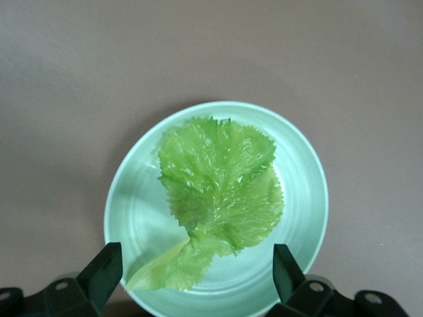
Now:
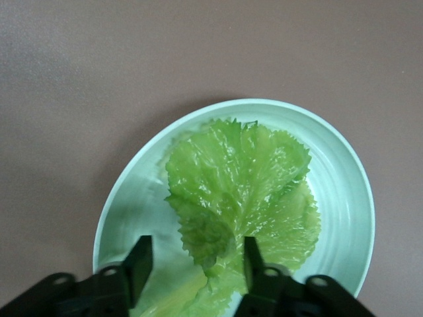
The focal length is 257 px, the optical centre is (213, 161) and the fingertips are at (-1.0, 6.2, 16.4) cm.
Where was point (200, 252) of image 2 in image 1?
[184, 217]
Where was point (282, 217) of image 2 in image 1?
[252, 195]
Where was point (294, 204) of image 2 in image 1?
[262, 184]
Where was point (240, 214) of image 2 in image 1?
[218, 192]
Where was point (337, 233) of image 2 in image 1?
[300, 209]
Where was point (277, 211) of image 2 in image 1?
[248, 190]
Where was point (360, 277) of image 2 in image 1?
[317, 243]
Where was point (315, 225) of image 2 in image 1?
[279, 201]
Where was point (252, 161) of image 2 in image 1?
[227, 150]
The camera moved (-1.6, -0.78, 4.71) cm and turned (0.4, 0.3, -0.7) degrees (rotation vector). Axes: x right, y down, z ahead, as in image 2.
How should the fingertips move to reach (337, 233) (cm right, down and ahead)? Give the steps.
Same point in image 1: (300, 209)
Lens distortion: small
Corrected for the turn = (300, 209) rotated by (-0.4, -0.3, 0.7) degrees = (298, 212)
Shift in x = 298 - 337 = -39 px
Pixels from centre = 298 - 213 = 85 px
Depth = (focal length * move right - pixels from centre * move ahead) / shift = (257 * (-1.6) - 85 * 4.71) / (-39) = (-411.2 - 400.35) / (-39) = -811.55 / (-39) = 20.8 cm
Right of the camera = (x - centre x) * depth / focal length = (337 - 213) * 20.8 / 257 = 10.0 cm
Down from the camera = (y - centre y) * depth / focal length = (233 - 161) * 20.8 / 257 = 5.8 cm
From the fingertips = (right, down, depth) - fingertips = (10.0, 5.8, 20.8) - (-1.0, 6.2, 16.4) = (11.0, -0.4, 4.4) cm
Between the fingers? no
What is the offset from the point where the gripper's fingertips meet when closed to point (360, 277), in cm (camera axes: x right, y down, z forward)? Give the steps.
Same point in image 1: (317, 243)
Lens distortion: small
Corrected for the turn = (317, 243) rotated by (-0.4, -0.3, 0.7) degrees = (315, 246)
Shift in x = 315 - 360 = -45 px
Pixels from centre = 315 - 213 = 102 px
Depth = (focal length * move right - pixels from centre * move ahead) / shift = (257 * (-1.6) - 102 * 4.71) / (-45) = (-411.2 - 480.42) / (-45) = -891.62 / (-45) = 19.8 cm
Right of the camera: about 11.5 cm
Down from the camera: about 9.1 cm
From the fingertips = (right, down, depth) - fingertips = (11.5, 9.1, 19.8) - (-1.0, 6.2, 16.4) = (12.5, 2.9, 3.4) cm
Between the fingers? no
